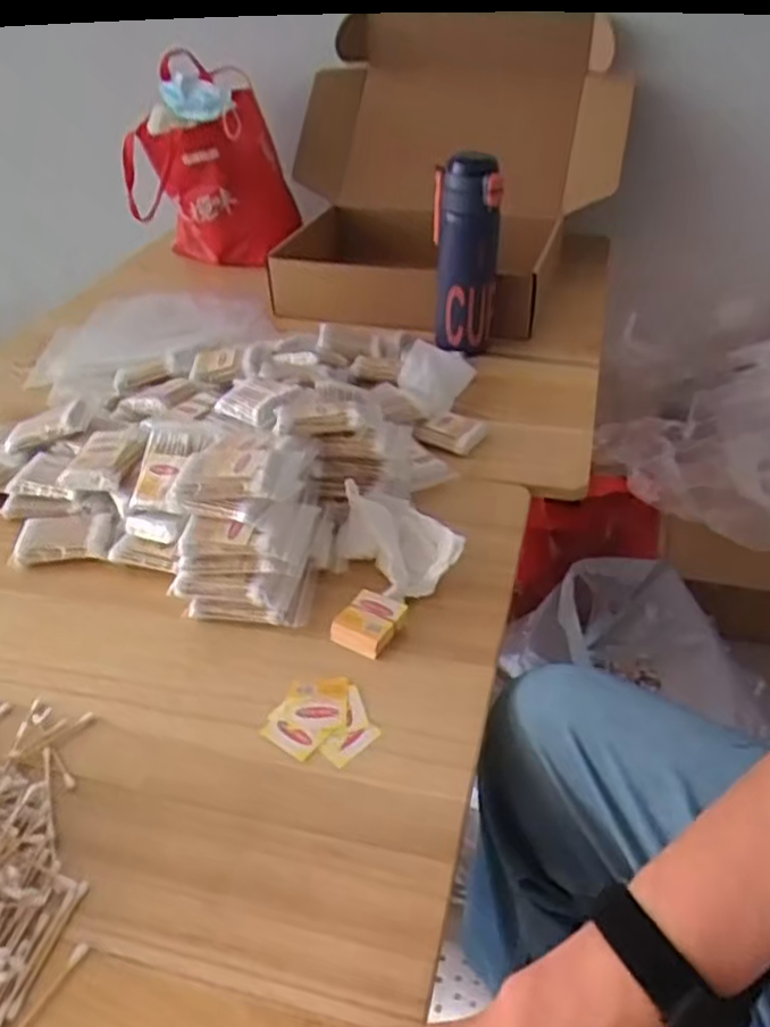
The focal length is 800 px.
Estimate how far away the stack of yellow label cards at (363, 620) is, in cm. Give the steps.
Edges: (384, 593), (353, 653)
Physical span ~ 5.0 cm
Apparent span = sqrt((384 - 353)**2 + (653 - 593)**2) = 68 px
Distance from the camera = focal length * physical span / apparent span = 800 * 5.0 / 68 = 58.8 cm
